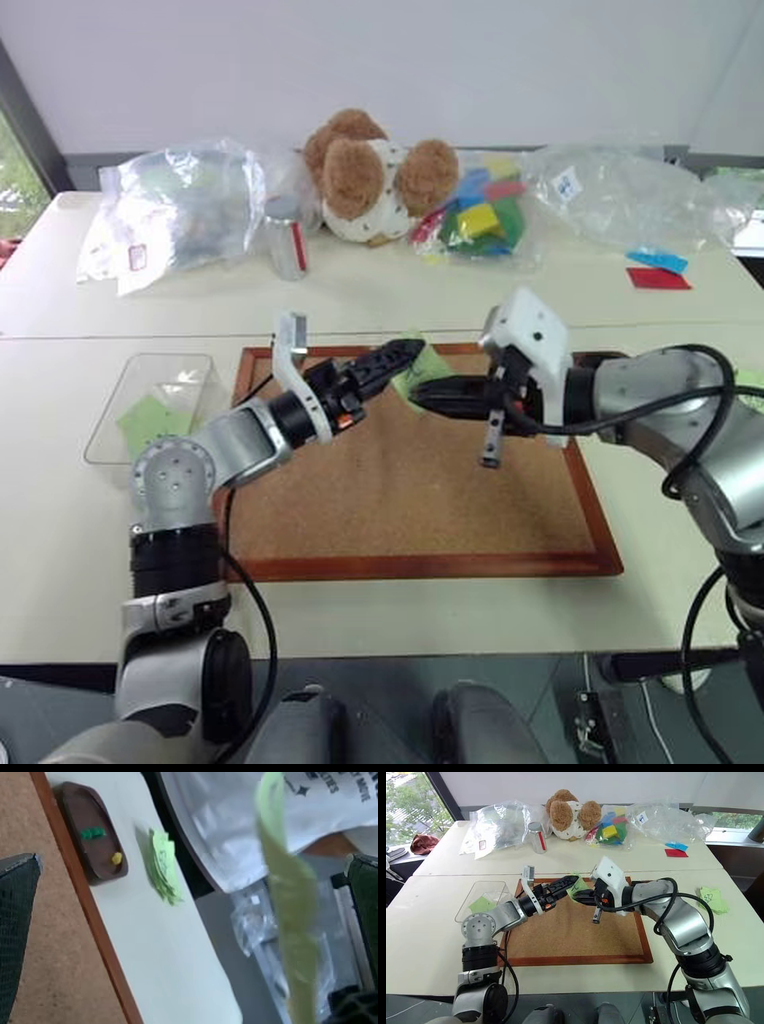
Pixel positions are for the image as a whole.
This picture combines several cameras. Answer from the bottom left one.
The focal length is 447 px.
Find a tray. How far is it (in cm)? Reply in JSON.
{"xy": [75, 806], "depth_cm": 35.9}
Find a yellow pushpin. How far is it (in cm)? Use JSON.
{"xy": [116, 858], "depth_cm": 38.9}
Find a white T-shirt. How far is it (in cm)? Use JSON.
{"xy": [333, 780], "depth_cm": 85.9}
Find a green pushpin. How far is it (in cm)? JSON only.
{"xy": [91, 834], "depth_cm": 36.3}
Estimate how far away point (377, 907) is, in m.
0.090
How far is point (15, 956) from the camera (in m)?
0.088
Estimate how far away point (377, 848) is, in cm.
91.7
